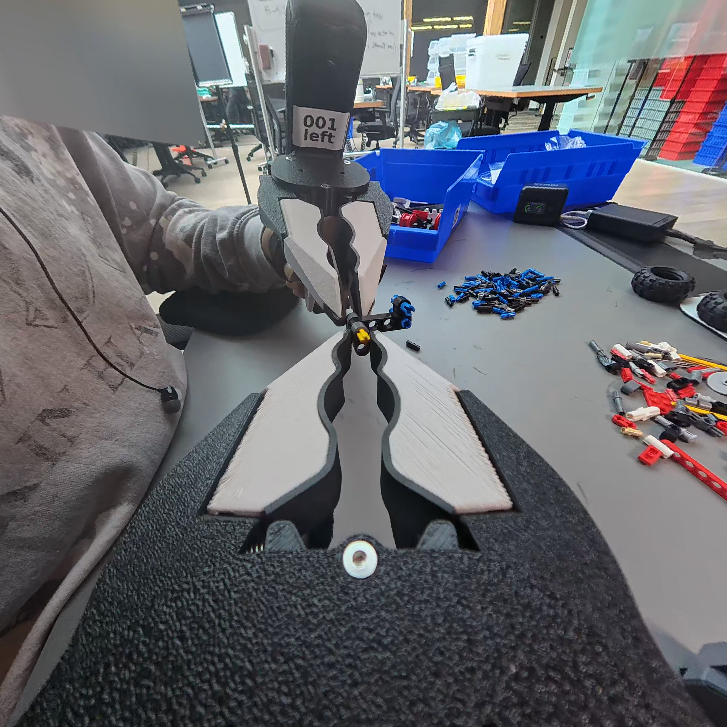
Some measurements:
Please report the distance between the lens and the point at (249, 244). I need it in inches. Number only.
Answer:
12.7
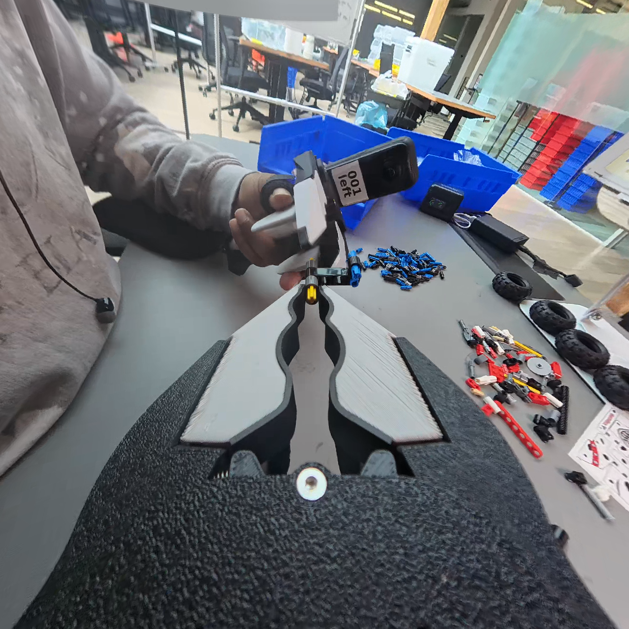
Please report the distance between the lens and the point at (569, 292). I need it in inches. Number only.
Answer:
19.4
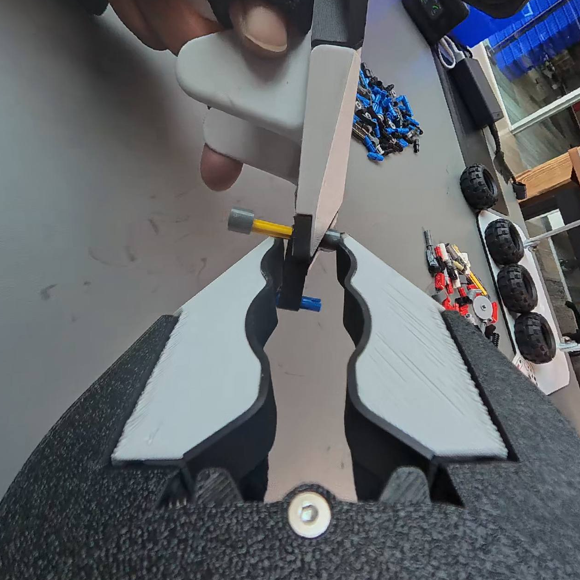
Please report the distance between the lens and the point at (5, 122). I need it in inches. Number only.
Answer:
5.8
